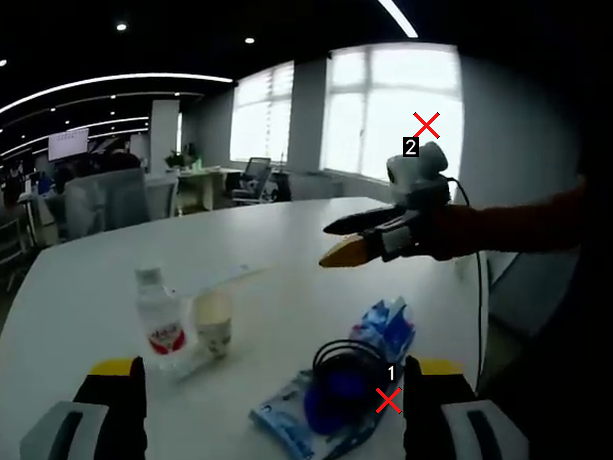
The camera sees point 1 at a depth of 9.1 inches.
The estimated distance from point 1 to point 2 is 96.8 inches.
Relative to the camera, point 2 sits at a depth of 76.4 inches.
